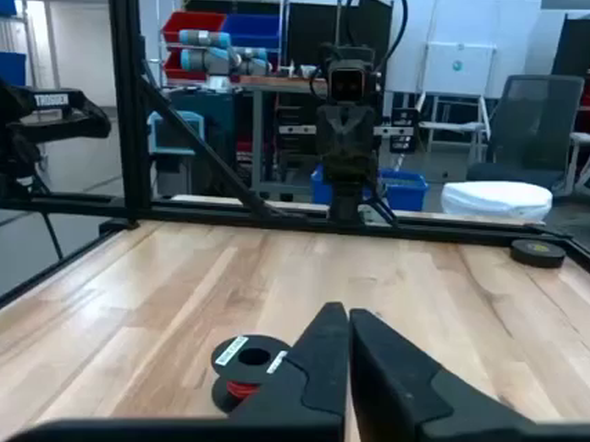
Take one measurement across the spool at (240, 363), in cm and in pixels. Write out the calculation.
Real size ≈ 6.5 cm
Edge pixels: (211, 395), (267, 336)
Size in the image = √((267 - 211)² + (395 - 336)²) = 81 px
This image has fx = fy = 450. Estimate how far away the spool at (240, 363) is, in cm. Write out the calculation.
Depth = focal length × real size / size in the image = 450 × 6.5 / 81 = 36.1 cm
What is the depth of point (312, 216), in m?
0.816
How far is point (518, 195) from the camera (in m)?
1.795
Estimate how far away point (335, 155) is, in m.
0.697
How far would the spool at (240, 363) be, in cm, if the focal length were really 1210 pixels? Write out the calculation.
Depth = focal length × real size / size in the image = 1210 × 6.5 / 81 = 97.1 cm
